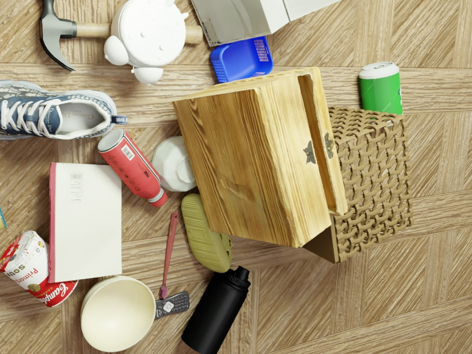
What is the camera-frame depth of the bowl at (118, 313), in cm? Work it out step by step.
Opposite edges: (118, 275), (118, 351)
Actual size across the view ≈ 15.0 cm
Size in the image = 351 - 275 = 76 px
Focal length ≈ 490 px
Depth = focal length · actual size / size in the image = 490 · 15.0 / 76 = 96.7 cm
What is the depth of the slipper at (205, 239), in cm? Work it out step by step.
Opposite edges: (181, 201), (229, 269)
Actual size across the view ≈ 17.6 cm
Size in the image = √((229 - 181)² + (269 - 201)²) = 83 px
Depth = focal length · actual size / size in the image = 490 · 17.6 / 83 = 103.9 cm
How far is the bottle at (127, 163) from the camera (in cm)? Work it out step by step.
Opposite edges: (107, 133), (161, 206)
Actual size across the view ≈ 17.3 cm
Size in the image = √((161 - 107)² + (206 - 133)²) = 91 px
Depth = focal length · actual size / size in the image = 490 · 17.3 / 91 = 93.2 cm
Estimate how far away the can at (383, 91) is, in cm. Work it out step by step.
Opposite edges: (380, 62), (380, 112)
Actual size across the view ≈ 11.9 cm
Size in the image = 112 - 62 = 50 px
Depth = focal length · actual size / size in the image = 490 · 11.9 / 50 = 116.6 cm
